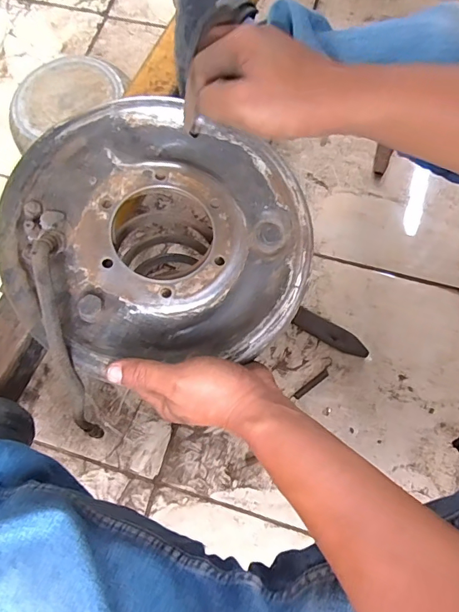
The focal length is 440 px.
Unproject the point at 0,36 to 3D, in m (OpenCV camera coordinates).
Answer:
(-0.446, -0.524, 0.880)

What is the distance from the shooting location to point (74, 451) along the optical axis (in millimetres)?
640

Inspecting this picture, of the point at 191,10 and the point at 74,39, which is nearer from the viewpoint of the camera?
the point at 191,10

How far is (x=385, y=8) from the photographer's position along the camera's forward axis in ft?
2.867

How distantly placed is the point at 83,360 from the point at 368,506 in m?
0.233

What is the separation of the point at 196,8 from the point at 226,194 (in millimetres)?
276

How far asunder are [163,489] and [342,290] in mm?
401

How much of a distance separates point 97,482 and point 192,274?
395mm

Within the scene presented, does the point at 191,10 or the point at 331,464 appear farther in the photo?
the point at 191,10

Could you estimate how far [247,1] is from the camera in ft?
1.815

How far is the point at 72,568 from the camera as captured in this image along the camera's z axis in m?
0.333

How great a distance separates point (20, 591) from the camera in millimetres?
345

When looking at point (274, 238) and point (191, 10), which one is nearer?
point (274, 238)

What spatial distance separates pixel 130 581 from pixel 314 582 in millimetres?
137

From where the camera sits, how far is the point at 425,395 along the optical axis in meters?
0.628

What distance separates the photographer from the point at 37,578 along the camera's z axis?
34.3cm

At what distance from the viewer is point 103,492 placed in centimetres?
61.7

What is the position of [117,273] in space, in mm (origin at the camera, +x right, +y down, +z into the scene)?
(-97, -28, 382)

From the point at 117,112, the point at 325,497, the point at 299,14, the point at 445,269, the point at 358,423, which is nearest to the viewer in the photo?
the point at 325,497

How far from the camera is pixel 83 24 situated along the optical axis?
891 mm

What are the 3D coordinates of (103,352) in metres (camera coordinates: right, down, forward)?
(-0.103, 0.038, 0.359)

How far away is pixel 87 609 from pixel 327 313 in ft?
1.610

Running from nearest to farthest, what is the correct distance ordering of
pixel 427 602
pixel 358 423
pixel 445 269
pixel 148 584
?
pixel 427 602 < pixel 148 584 < pixel 358 423 < pixel 445 269
